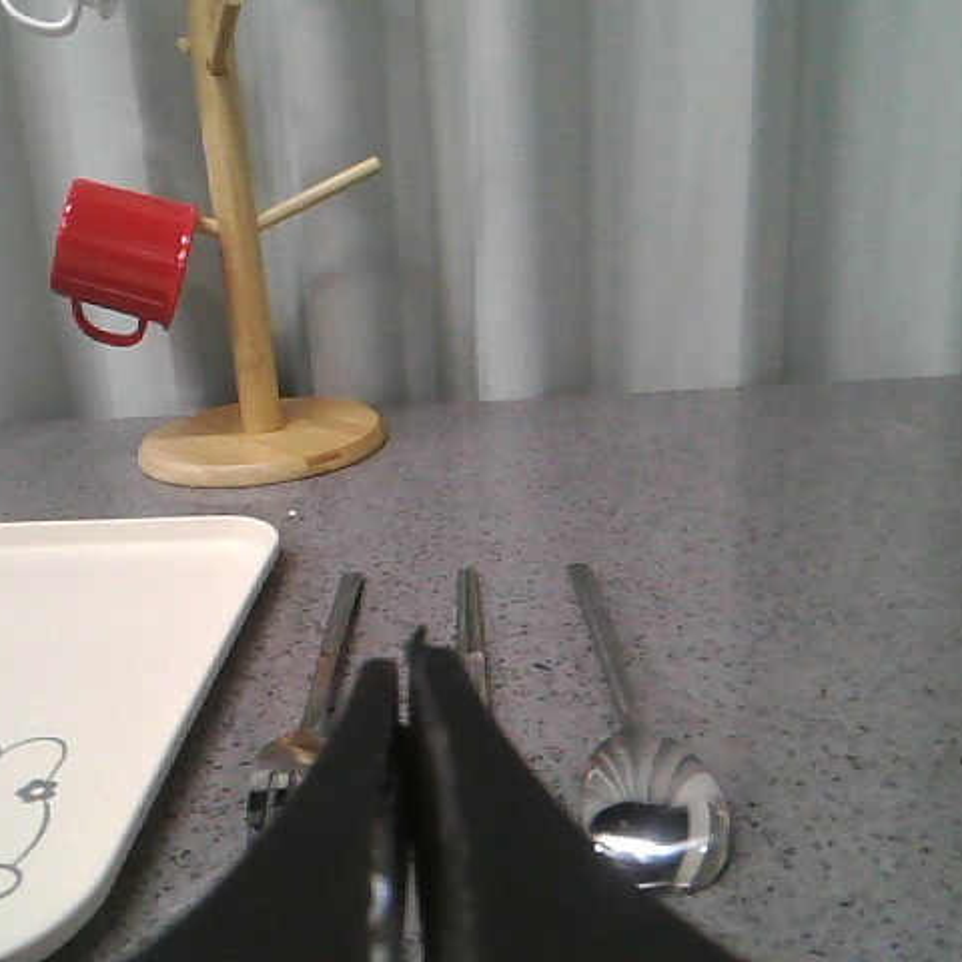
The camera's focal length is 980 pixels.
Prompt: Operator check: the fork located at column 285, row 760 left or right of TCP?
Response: Left for the fork located at column 285, row 760.

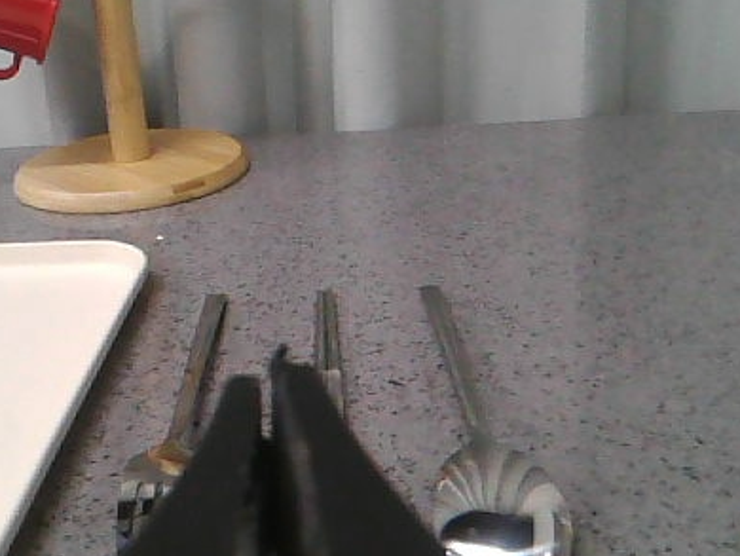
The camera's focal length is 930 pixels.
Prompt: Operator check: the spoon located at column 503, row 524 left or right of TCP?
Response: Right for the spoon located at column 503, row 524.

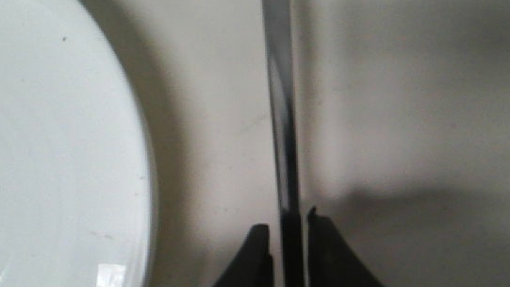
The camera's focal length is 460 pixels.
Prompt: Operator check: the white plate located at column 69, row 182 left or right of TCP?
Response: Left for the white plate located at column 69, row 182.

